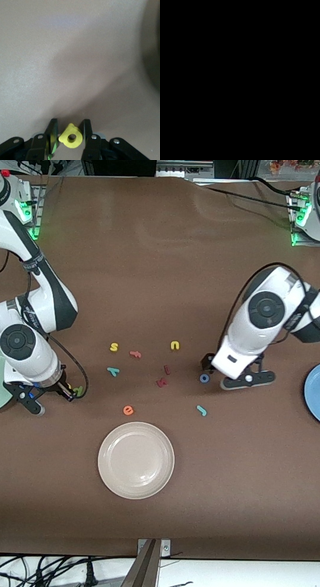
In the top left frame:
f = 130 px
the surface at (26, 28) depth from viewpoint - 14.4 cm
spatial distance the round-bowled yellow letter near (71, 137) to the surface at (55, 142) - 2.0 cm
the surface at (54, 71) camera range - 14.9 cm
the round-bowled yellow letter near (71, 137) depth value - 15.7 cm
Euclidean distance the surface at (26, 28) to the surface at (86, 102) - 10.9 cm
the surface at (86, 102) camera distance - 15.3 cm
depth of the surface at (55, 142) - 15.4 cm
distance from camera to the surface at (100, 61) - 14.8 cm
